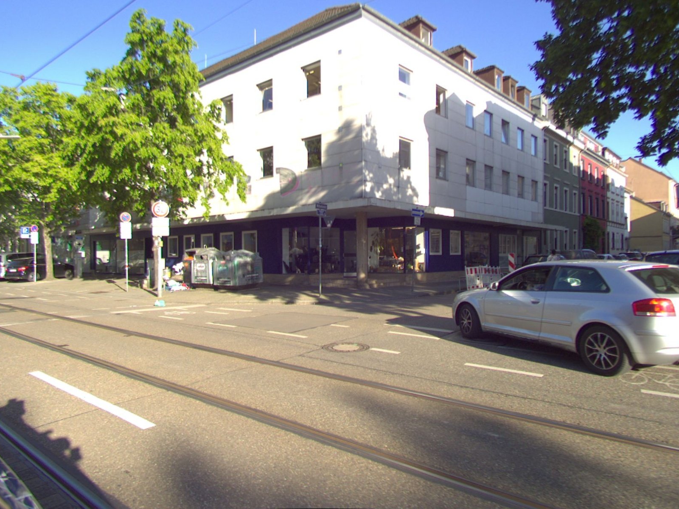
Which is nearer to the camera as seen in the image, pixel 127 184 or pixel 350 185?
pixel 350 185

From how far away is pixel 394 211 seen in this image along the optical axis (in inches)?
676

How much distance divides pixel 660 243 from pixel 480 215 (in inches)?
2884

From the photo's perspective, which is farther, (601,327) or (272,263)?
(272,263)

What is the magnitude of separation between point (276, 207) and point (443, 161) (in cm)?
925

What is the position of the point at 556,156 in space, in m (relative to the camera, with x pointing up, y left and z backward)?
(7.92, -17.97, -35.86)

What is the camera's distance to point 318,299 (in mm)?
14852

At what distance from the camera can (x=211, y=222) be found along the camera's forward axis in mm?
21073

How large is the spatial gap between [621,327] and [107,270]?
36.3 metres

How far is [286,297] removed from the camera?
50.2ft

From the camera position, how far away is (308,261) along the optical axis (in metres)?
21.0

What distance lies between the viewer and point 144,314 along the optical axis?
11321 mm

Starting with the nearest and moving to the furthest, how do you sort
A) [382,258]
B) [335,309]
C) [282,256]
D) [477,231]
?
[335,309]
[282,256]
[382,258]
[477,231]

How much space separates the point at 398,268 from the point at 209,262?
9.36 metres

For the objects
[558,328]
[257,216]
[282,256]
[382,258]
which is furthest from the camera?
[382,258]

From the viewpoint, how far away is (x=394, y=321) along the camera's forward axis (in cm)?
976

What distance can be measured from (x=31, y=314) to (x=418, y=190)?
16.0 metres

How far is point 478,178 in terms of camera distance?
992 inches

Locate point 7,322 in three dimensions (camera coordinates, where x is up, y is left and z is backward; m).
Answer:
(-1.61, 8.12, -10.05)

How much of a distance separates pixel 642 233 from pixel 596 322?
8880 centimetres

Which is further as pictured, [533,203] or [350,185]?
[533,203]

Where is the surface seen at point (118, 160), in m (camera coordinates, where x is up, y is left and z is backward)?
(3.72, 9.03, -16.91)

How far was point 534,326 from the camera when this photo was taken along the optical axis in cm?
629
